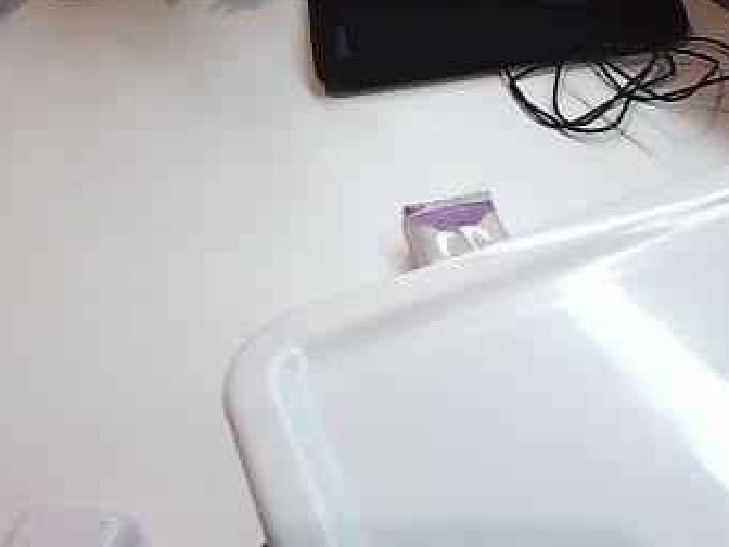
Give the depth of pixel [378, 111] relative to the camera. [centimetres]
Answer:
71.1 centimetres
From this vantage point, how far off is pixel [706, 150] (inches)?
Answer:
24.4 inches
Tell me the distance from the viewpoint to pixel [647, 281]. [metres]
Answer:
0.185 metres
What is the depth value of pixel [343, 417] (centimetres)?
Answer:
17.0 centimetres
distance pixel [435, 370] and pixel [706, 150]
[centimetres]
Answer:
50.1 centimetres
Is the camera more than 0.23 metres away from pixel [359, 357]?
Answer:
no
